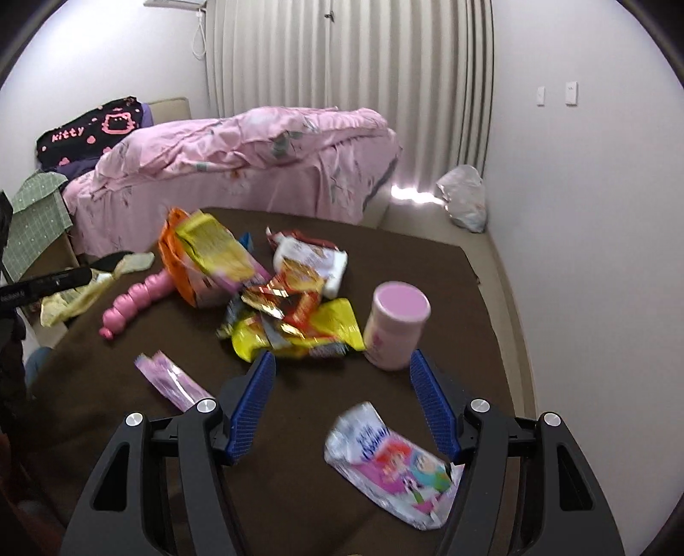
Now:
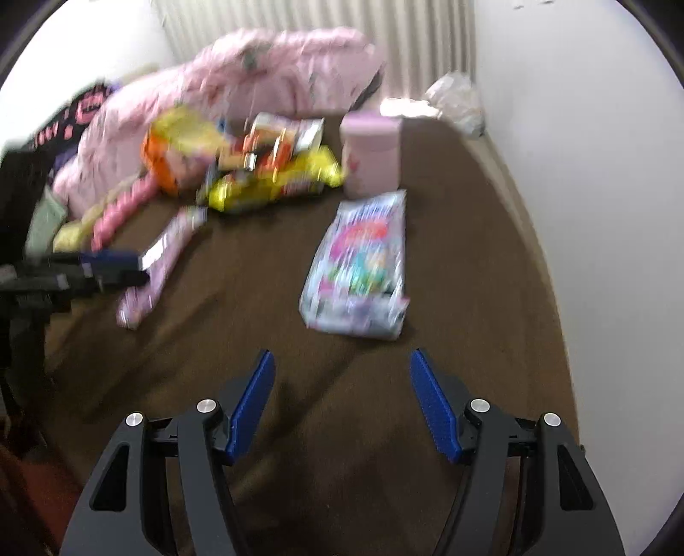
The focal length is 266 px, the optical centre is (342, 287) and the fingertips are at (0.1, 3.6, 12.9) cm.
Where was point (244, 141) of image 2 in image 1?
[271, 281]
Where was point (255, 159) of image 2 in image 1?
[281, 312]
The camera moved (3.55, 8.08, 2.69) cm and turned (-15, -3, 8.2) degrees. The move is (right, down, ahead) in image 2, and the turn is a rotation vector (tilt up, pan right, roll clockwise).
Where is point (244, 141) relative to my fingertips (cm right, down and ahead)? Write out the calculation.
Match in image 1: (271, 281)
Lens distortion: too large to triangulate
Depth ~ 22.2 cm
Right of the camera ~ -9.7 cm
Down from the camera ~ -14.5 cm
From the fingertips = (right, down, depth) - fingertips = (-9.7, -14.5, 22.2) - (0.1, 3.6, 12.9) = (-9.8, -18.1, 9.3) cm
Is that point where the fingertips would close? no
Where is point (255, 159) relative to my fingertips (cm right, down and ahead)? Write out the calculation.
Match in image 1: (281, 312)
Lens distortion: too large to triangulate
Depth ~ 21.4 cm
Right of the camera ~ -8.1 cm
Down from the camera ~ -11.8 cm
From the fingertips = (right, down, depth) - fingertips = (-8.1, -11.8, 21.4) - (0.1, 3.6, 12.9) = (-8.2, -15.4, 8.5) cm
Is that point where the fingertips would close? no
